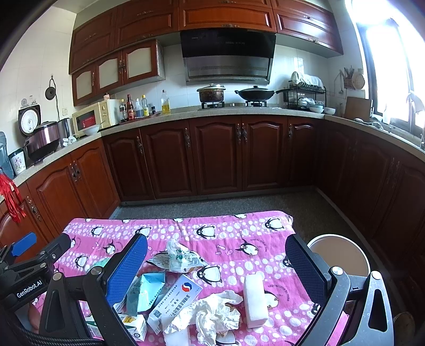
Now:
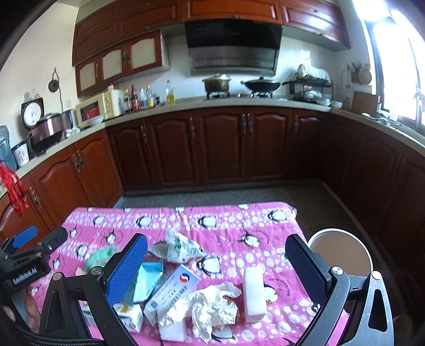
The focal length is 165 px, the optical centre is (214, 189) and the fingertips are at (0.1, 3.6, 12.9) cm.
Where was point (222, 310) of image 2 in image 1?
[225, 317]
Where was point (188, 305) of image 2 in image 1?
[191, 313]
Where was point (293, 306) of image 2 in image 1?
[293, 310]
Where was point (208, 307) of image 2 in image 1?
[212, 314]
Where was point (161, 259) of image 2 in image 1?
[163, 270]
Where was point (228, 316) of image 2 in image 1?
[232, 322]
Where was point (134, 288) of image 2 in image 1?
[137, 298]
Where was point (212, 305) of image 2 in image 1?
[215, 312]
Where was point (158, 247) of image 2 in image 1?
[159, 257]
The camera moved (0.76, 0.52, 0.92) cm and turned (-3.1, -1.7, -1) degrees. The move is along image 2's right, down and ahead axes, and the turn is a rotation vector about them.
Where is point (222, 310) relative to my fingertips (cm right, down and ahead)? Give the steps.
Match in image 1: (225, 317)
Lens distortion: too large to triangulate
Depth ~ 18.7 cm
Right of the camera ~ 1.2 cm
Down from the camera ~ 17.1 cm
Offset = (right, down, depth) - fingertips = (1.2, 17.1, 18.7) - (0.1, 3.6, 12.9) = (1.1, 13.5, 5.8) cm
If I closed now, would that point be between the fingertips? no
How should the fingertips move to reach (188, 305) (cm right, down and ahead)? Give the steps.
Match in image 1: (191, 313)
Lens distortion: too large to triangulate
Depth ~ 19.7 cm
Right of the camera ~ -3.8 cm
Down from the camera ~ 17.2 cm
Offset = (right, down, depth) - fingertips = (-3.8, 17.2, 19.7) - (0.1, 3.6, 12.9) = (-3.9, 13.6, 6.8) cm
If I closed now, would that point be between the fingertips? no
